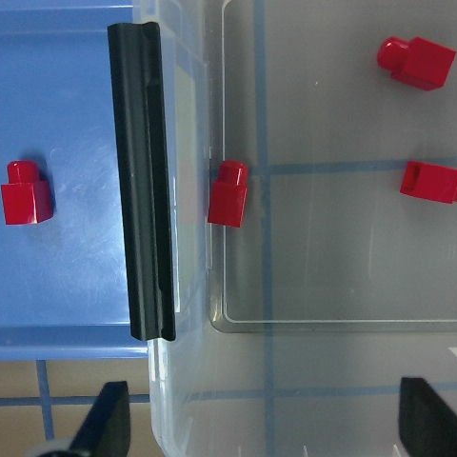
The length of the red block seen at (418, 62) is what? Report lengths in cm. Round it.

6

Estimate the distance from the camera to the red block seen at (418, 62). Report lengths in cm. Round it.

37

